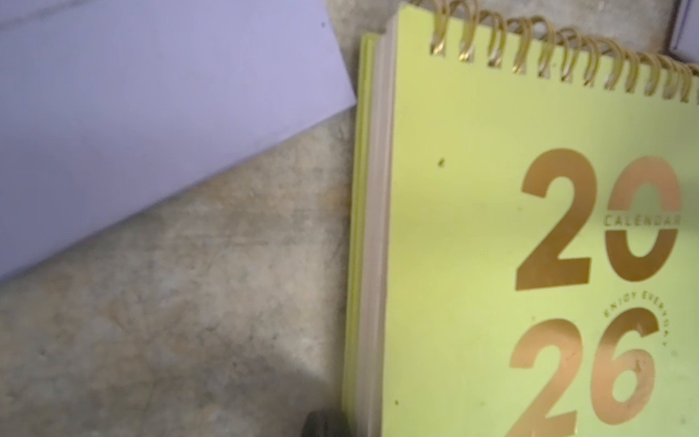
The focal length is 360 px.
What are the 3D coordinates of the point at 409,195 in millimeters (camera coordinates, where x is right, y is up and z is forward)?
(13, 5, 81)

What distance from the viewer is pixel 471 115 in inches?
3.40

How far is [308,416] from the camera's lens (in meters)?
0.09

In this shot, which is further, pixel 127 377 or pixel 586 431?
pixel 586 431

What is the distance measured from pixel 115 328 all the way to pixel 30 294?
0.053 ft

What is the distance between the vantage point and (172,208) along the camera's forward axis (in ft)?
0.25

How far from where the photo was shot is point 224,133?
75mm

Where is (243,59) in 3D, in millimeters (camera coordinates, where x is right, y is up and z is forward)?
(-22, 31, 75)

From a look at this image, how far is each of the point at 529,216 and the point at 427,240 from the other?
0.03 m

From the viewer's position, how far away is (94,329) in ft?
0.23

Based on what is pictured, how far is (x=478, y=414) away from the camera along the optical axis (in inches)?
3.71

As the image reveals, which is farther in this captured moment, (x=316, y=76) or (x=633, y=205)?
(x=633, y=205)

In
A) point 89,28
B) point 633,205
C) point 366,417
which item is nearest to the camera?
point 89,28

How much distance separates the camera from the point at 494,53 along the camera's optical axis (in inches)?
3.47

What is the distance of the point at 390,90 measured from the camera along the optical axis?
7.9 centimetres

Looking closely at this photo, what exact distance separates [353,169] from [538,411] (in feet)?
0.27

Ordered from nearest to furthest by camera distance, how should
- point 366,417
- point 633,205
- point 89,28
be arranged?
1. point 89,28
2. point 366,417
3. point 633,205

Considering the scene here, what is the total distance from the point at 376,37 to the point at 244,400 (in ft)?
0.28

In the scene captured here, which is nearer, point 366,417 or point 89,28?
point 89,28

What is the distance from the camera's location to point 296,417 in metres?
0.09

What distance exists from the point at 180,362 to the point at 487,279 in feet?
0.24

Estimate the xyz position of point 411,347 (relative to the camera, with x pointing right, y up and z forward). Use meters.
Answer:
(0.014, -0.028, 0.084)
